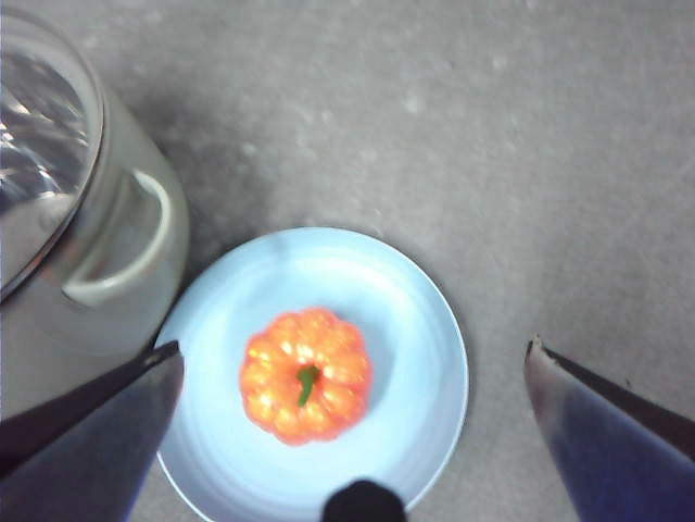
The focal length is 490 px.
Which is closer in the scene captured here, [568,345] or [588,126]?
[568,345]

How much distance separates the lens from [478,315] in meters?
0.345

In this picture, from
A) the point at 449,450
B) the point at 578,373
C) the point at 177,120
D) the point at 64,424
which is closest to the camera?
the point at 64,424

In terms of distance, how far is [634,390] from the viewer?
1.044ft

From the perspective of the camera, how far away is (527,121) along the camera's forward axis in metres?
0.409

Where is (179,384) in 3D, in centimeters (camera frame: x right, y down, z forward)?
(-4.5, 3.2, 12.5)

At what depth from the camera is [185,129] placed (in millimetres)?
423

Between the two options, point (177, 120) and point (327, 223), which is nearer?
point (327, 223)

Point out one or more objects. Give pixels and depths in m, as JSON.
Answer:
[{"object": "orange-red pumpkin", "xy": [305, 373], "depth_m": 0.273}, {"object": "blue plate", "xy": [419, 315], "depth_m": 0.339}, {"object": "sage-green steamer", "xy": [114, 271], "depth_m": 0.255}]

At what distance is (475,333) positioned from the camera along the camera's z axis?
34.0 centimetres

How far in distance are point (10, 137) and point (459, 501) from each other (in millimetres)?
383

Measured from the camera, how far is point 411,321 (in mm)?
341

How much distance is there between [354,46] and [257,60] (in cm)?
9.0

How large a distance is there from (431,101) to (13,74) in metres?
0.303

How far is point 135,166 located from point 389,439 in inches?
8.72

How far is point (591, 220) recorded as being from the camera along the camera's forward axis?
0.369m

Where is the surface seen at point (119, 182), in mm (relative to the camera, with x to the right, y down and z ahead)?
(-122, -40, 253)

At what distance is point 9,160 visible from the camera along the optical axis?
35.1 centimetres
